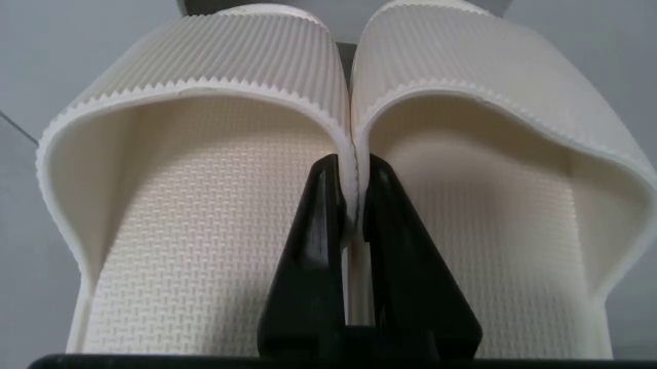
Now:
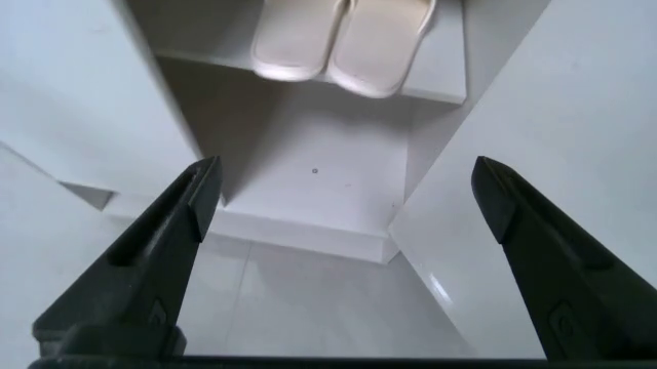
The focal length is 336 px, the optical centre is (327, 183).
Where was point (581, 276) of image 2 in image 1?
on the gripper
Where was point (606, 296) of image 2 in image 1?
on the gripper
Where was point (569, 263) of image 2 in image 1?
on the gripper
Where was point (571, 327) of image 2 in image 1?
on the gripper
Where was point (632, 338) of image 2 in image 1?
on the gripper
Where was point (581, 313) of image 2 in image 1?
on the gripper
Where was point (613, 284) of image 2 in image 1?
on the gripper
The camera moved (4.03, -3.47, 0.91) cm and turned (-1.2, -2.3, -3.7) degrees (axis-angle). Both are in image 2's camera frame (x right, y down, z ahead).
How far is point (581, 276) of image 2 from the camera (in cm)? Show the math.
Same point in image 1: it moves with the camera, so can't triangulate
Depth by eye: about 7.2 cm
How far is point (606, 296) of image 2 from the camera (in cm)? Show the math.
Same point in image 1: it moves with the camera, so can't triangulate
Depth by eye: about 6.8 cm
